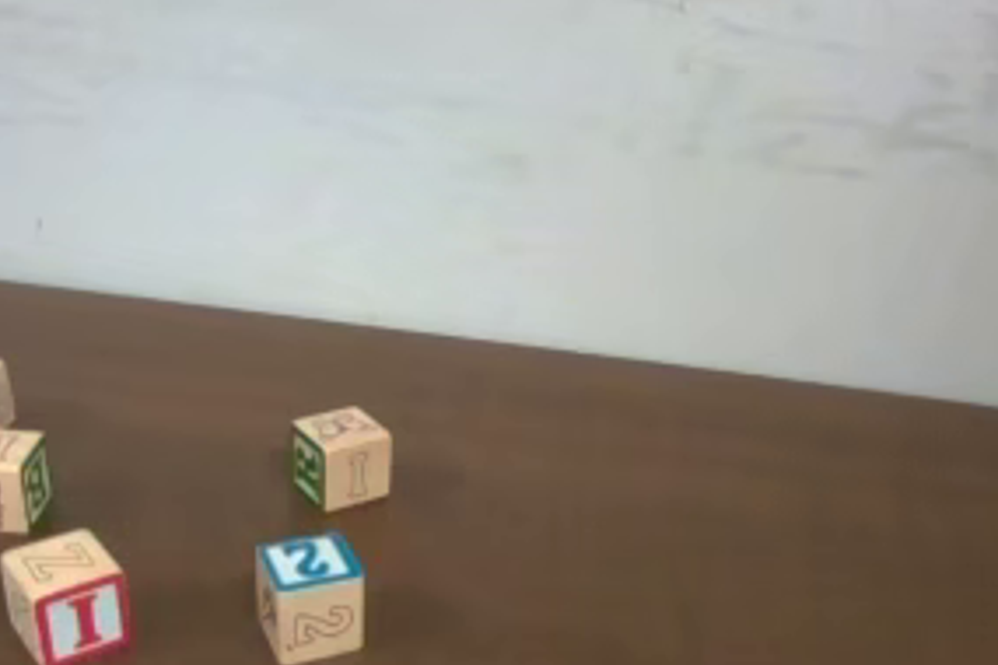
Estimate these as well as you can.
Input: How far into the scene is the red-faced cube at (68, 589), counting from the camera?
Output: Estimated at 14.2 inches.
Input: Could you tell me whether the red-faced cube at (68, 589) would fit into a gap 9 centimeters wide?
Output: yes
